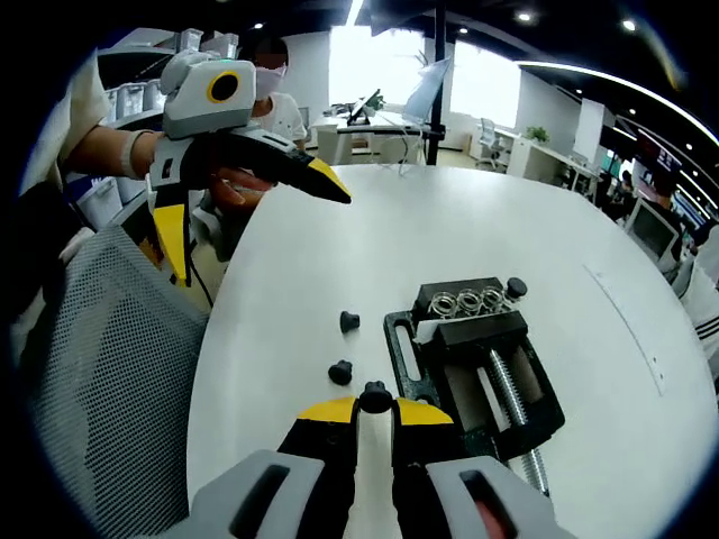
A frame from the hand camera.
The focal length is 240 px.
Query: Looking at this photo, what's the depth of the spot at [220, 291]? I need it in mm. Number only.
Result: 237
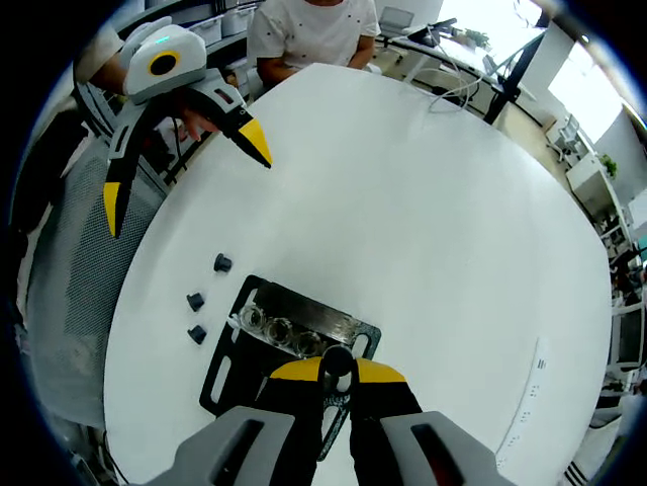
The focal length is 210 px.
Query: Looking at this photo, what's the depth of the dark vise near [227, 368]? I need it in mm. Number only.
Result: 164
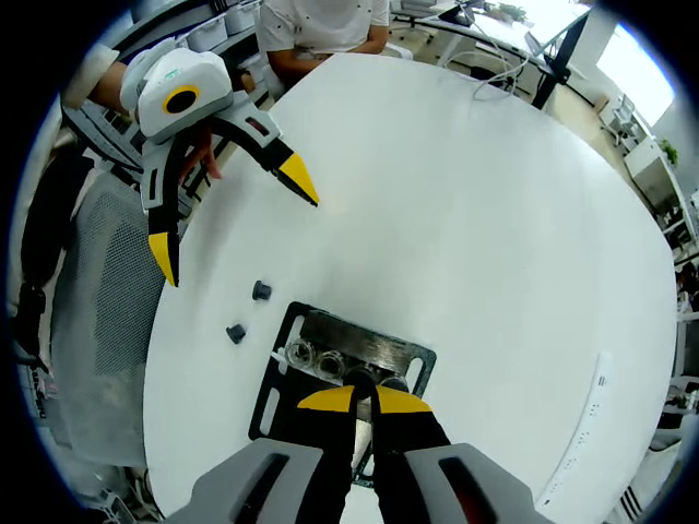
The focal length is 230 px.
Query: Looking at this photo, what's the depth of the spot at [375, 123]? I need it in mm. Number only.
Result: 257
